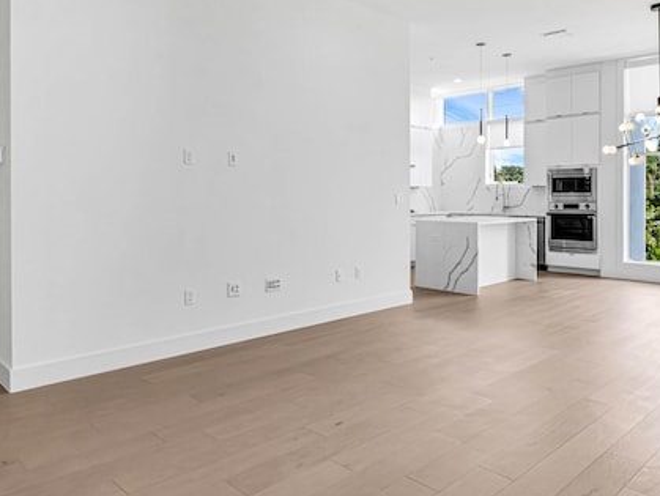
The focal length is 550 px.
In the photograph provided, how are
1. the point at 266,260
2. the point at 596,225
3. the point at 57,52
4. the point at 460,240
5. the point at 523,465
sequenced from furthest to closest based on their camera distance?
1. the point at 596,225
2. the point at 460,240
3. the point at 266,260
4. the point at 57,52
5. the point at 523,465

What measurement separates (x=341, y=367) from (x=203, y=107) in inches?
87.0

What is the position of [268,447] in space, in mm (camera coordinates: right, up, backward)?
(-291, -937, -2694)

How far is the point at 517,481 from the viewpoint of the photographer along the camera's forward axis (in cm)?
239

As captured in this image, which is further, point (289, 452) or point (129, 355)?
point (129, 355)

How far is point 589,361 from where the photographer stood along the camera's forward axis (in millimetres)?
4008

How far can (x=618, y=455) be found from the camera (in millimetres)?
2603

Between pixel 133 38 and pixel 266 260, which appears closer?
pixel 133 38

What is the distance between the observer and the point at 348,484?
236cm

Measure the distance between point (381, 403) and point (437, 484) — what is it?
2.91 feet

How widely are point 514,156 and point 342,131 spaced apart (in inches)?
201

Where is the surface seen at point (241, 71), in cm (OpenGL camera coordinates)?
(-73, 146, -441)

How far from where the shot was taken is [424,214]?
776cm

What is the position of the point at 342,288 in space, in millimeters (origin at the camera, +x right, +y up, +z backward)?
(122, -385, -5384)

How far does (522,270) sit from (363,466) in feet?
19.3

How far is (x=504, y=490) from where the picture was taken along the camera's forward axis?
2.32m

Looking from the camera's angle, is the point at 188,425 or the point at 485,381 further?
the point at 485,381

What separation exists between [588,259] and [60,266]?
23.9 feet

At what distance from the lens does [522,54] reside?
7.38 meters

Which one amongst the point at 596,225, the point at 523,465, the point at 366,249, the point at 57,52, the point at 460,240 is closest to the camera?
the point at 523,465

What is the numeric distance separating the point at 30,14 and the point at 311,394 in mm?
2925

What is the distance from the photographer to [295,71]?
190 inches

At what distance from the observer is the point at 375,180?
5636mm
